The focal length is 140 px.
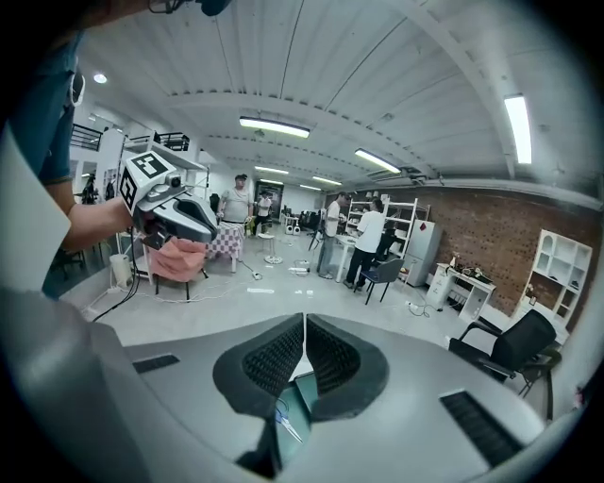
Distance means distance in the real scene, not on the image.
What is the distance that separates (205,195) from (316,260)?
10.981ft

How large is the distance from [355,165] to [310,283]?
392.6cm

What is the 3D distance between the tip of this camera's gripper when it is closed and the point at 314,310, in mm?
1919

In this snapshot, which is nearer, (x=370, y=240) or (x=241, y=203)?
(x=370, y=240)

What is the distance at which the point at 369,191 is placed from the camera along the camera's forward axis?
512.9cm

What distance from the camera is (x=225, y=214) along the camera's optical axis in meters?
2.617

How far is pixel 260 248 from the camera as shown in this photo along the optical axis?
12.732 ft

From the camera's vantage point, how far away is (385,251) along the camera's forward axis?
137.51 inches

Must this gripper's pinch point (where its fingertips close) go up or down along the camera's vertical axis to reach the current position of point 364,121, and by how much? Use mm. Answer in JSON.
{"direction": "up", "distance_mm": 2208}

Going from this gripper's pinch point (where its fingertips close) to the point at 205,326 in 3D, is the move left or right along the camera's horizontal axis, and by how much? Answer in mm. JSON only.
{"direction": "left", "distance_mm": 1046}

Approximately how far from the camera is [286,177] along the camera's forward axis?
5.546 meters

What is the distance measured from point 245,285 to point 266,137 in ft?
11.823

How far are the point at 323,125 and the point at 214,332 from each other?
3477 millimetres

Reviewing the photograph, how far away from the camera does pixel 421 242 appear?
279.1 centimetres

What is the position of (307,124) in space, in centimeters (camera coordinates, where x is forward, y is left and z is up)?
(232.3, -1.9, 236.2)

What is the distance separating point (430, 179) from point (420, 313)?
3324 millimetres

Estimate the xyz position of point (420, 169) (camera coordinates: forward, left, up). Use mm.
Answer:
(2668, -2769, 1803)

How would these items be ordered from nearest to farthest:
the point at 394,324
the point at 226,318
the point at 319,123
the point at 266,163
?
the point at 226,318 < the point at 394,324 < the point at 319,123 < the point at 266,163

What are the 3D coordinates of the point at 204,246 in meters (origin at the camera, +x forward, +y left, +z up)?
(1.836, 1.500, -0.047)

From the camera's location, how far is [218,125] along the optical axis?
99.54 inches

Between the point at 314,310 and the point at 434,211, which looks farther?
the point at 434,211

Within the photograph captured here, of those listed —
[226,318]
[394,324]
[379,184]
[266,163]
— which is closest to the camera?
[226,318]

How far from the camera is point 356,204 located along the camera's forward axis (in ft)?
18.611

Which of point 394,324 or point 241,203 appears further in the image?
point 241,203

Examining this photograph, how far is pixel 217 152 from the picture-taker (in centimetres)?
425.2

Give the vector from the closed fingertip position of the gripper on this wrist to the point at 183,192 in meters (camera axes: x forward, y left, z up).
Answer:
(0.083, 0.201, 0.139)

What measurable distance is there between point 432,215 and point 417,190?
0.958 metres
